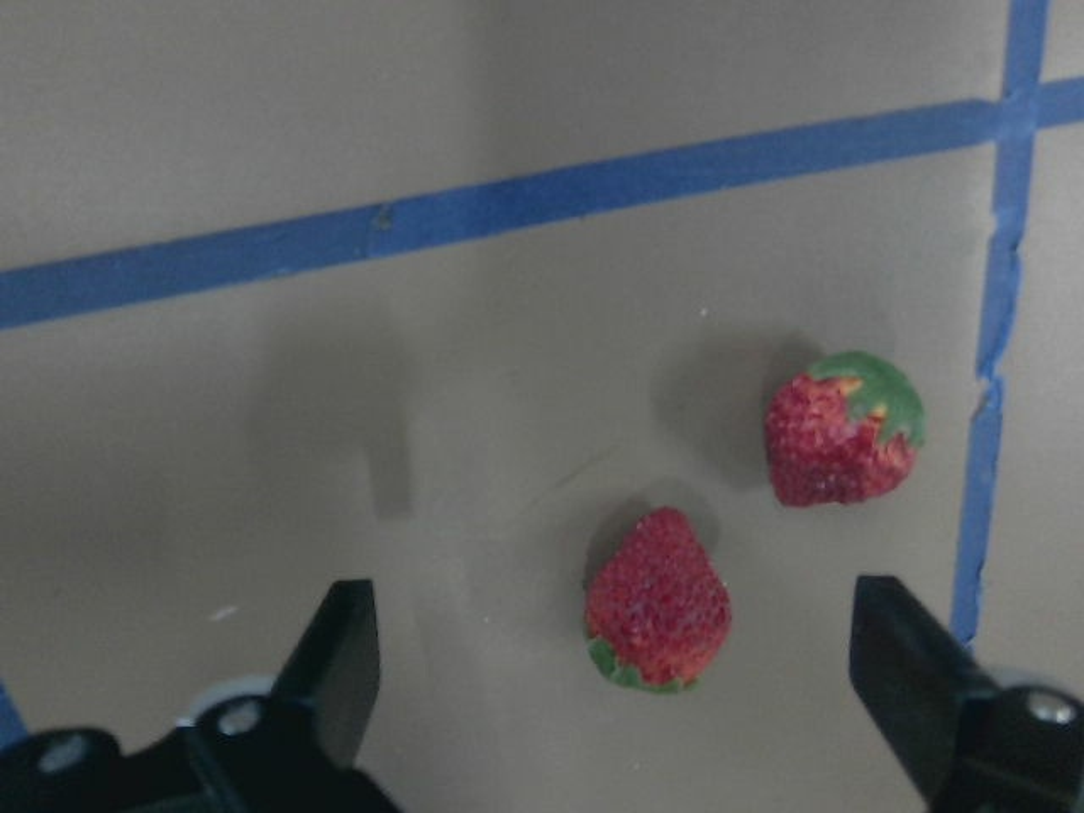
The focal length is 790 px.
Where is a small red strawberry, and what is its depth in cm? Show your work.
Pixel: (656, 600)
Opposite edges: (608, 678), (704, 551)
Span in pixels = √((704 - 608)² + (678 - 551)²) = 159 px
Actual span ≈ 3.5 cm
Distance from the camera = focal length · actual span / span in pixels = 790 · 3.5 / 159 = 17.4 cm
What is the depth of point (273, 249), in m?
0.143
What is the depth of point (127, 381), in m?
0.145
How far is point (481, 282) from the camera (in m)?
0.155
